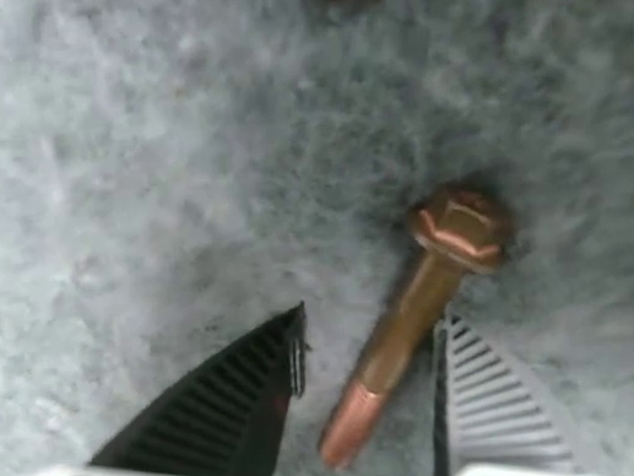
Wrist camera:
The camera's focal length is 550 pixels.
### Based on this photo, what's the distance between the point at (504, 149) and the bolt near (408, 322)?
41 mm

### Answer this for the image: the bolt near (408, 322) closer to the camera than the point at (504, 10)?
No

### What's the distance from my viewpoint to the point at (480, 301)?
119 mm

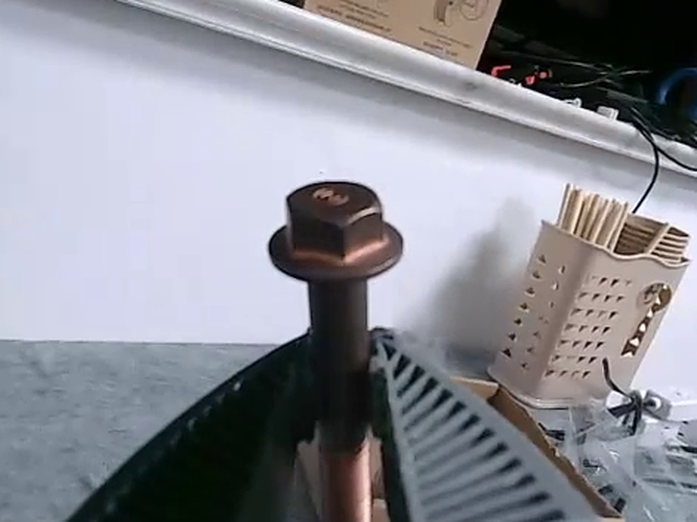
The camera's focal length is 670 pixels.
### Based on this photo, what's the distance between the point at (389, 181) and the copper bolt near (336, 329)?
496 mm

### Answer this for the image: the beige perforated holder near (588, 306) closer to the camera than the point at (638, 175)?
Yes

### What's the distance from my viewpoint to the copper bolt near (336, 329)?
117 mm

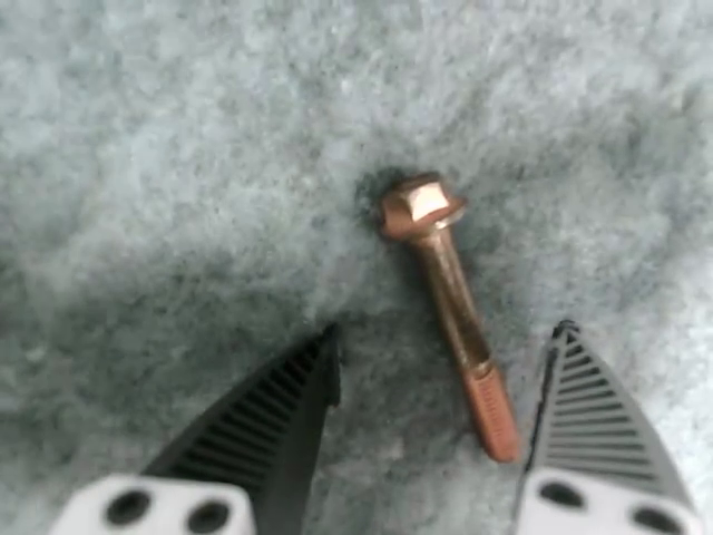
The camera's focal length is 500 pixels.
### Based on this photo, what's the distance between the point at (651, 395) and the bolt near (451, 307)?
68 mm

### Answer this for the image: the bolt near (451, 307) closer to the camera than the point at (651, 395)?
Yes

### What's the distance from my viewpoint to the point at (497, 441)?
121 mm

